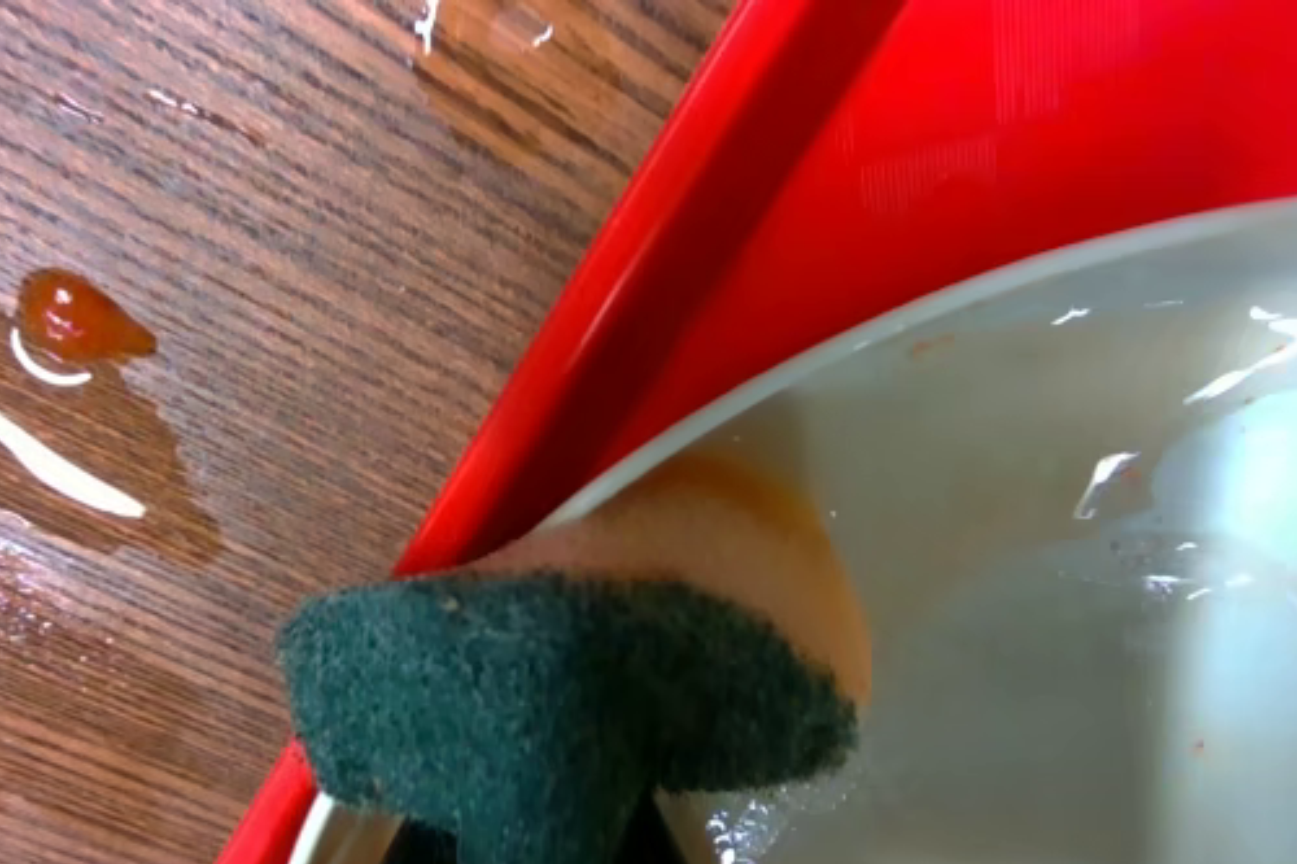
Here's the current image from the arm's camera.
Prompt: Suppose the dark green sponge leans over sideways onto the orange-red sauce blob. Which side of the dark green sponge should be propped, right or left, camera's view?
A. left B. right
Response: A.

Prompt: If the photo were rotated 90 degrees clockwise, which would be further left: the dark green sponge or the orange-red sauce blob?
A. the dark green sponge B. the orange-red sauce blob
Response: A.

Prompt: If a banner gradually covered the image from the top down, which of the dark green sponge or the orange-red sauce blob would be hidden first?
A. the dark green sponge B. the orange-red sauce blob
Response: B.

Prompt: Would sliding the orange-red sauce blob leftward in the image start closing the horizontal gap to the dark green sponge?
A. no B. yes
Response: A.

